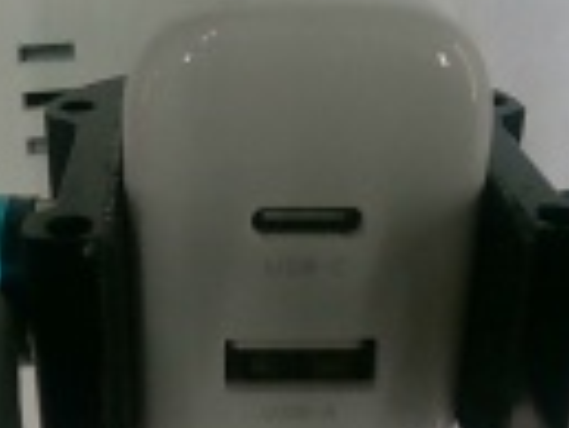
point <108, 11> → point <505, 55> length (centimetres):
8.0
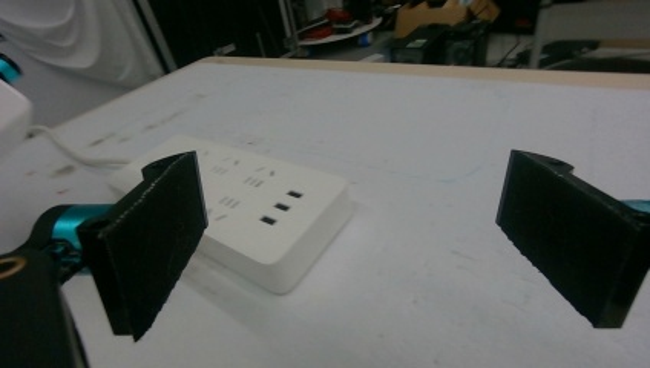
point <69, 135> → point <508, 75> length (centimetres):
60.8
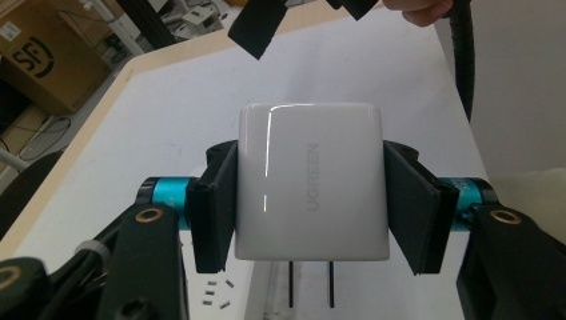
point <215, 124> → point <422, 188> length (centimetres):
31.7
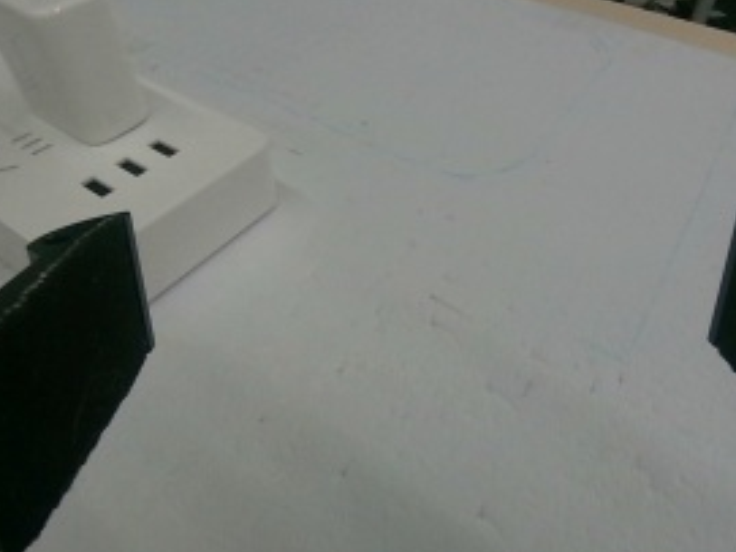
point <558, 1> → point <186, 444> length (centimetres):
37.7
